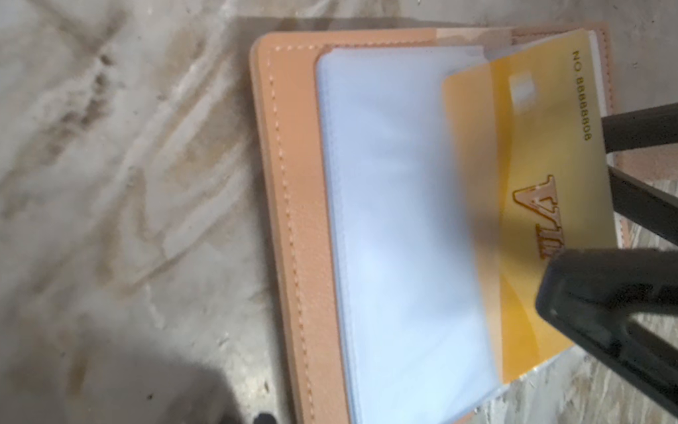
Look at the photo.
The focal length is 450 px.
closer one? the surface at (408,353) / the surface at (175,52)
the surface at (175,52)
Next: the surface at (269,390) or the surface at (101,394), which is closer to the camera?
the surface at (101,394)
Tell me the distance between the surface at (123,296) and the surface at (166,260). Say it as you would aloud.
one centimetre
